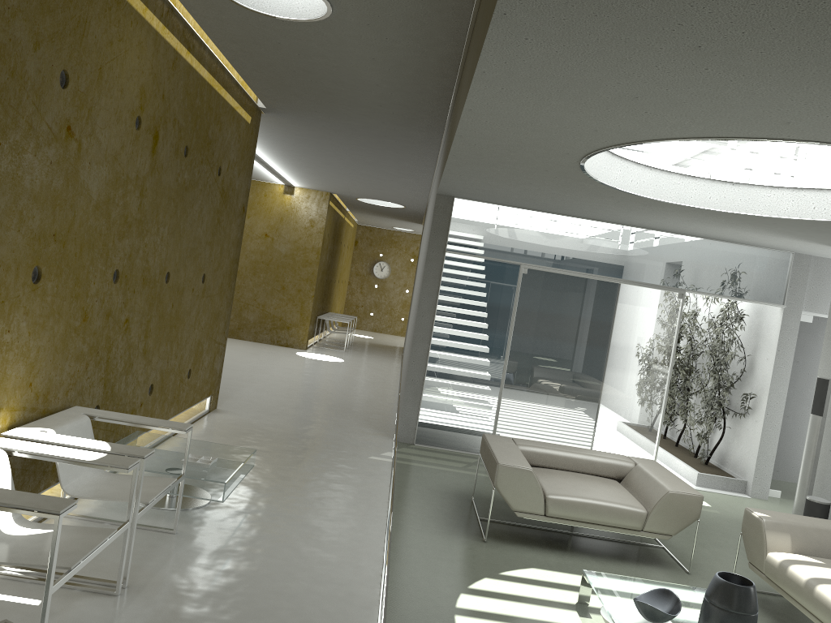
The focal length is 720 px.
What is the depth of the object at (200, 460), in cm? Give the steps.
Endpoints: (187, 457), (216, 461)
True size: about 19.4 cm
Size in pixels = sqrt((216 - 187)^2 + (461 - 457)^2) = 29 px
Distance = focal length * true size / size in pixels = 720 * 19.4 / 29 = 481.7 cm
